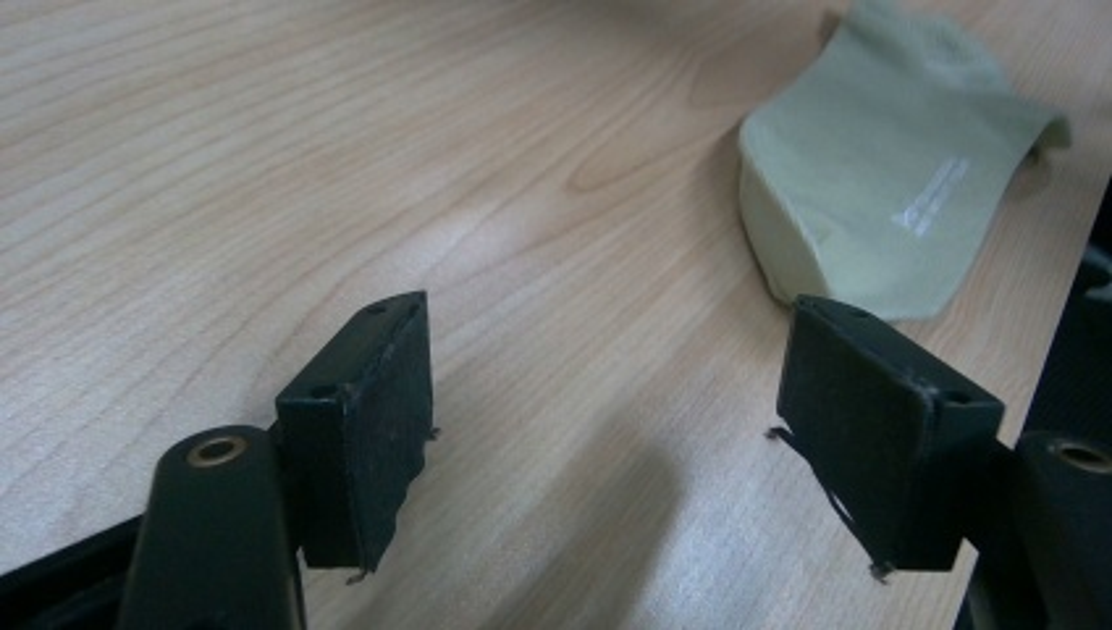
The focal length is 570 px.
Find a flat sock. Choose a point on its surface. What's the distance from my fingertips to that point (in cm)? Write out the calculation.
Where the fingertips would meet: at (604, 353), depth: about 11.4 cm
Flat sock: at (893, 198), depth: about 17.6 cm
Ahead = object depth - fingertip depth = 17.6 - 11.4 = 6.2 cm
Right of the fingertips: about 9.5 cm
Down from the fingertips: about -4.4 cm
Distance = sqrt(ahead^2 + right^2 + down^2) = sqrt(6.2^2 + 9.5^2 + (-4.4)^2) = 12.2 cm
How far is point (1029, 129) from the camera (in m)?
0.191
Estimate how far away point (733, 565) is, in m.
0.110
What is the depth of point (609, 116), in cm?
16.4
